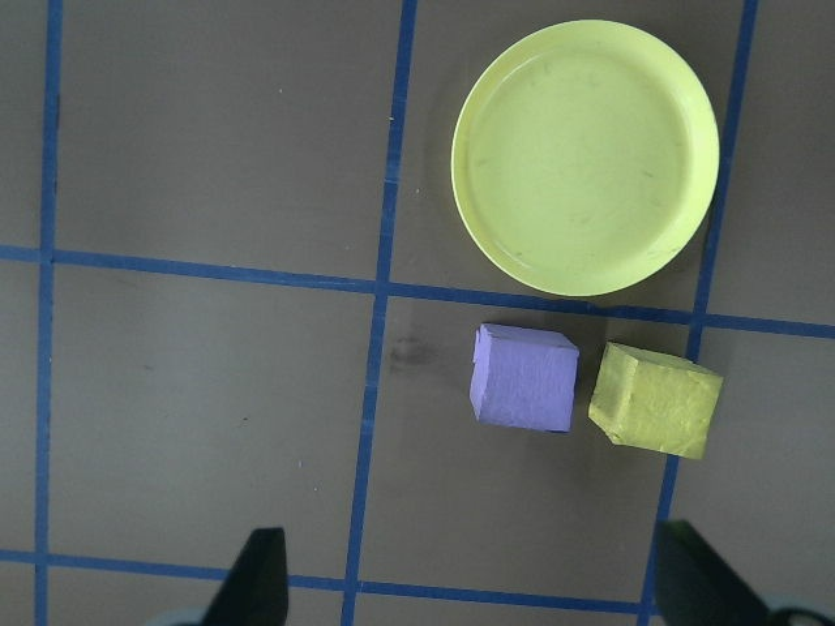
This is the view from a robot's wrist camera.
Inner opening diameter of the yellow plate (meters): 0.175 m
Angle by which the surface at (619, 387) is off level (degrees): 87°
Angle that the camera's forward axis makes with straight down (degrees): 9°
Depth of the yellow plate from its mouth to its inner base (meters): 0.015 m
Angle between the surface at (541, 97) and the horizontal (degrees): 2°
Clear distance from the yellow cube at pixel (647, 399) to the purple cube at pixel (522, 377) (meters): 0.029 m
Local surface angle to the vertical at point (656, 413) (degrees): 89°
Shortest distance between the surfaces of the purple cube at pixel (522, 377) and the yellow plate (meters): 0.027 m
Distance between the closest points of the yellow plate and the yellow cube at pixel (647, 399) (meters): 0.036 m
